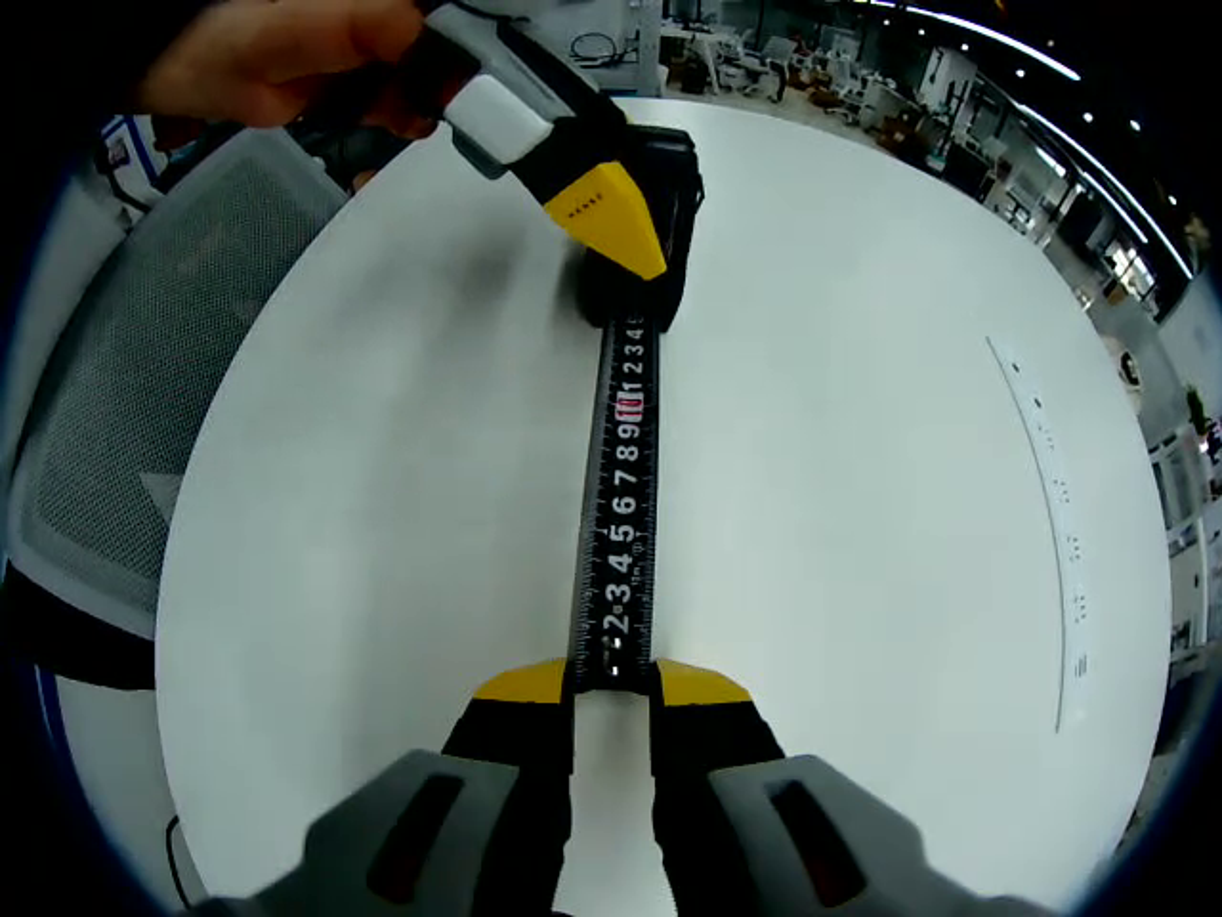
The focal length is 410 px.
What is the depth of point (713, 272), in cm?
20.3
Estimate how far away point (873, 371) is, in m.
0.180
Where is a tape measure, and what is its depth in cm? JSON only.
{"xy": [613, 602], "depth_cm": 11.6}
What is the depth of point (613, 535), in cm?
12.6
